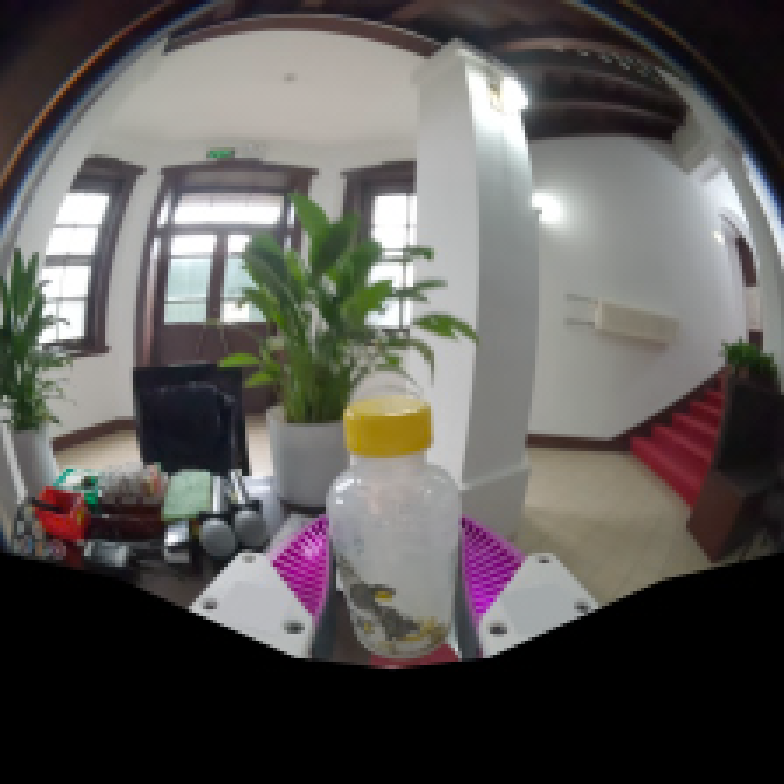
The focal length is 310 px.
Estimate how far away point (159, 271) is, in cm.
254.8
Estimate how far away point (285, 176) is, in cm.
274.5
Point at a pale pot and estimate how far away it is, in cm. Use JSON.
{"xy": [313, 456], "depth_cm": 48.1}
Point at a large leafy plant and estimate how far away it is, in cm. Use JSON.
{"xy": [334, 309], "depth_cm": 52.1}
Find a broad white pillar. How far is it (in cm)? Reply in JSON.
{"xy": [477, 299], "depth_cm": 104.9}
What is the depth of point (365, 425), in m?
0.101
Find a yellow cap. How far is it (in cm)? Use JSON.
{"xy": [390, 428], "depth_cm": 10.0}
